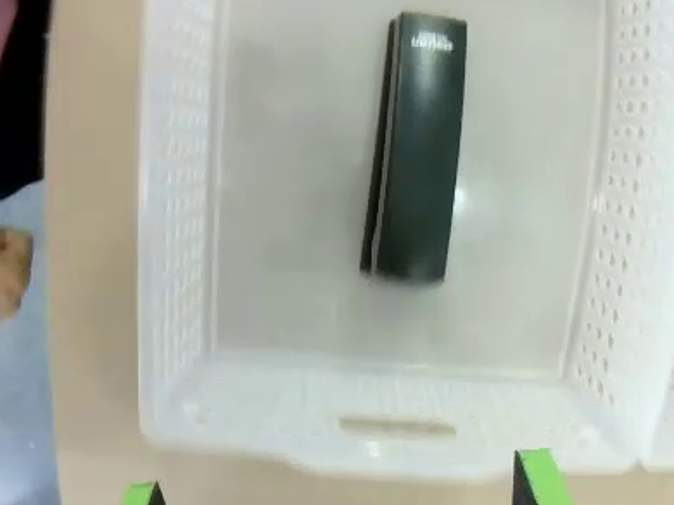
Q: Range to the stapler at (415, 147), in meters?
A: About 0.242m
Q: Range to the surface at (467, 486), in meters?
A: About 0.327m
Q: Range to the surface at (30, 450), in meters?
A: About 1.310m
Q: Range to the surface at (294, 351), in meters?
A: About 0.309m
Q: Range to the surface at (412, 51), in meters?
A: About 0.242m
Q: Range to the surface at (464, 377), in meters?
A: About 0.309m
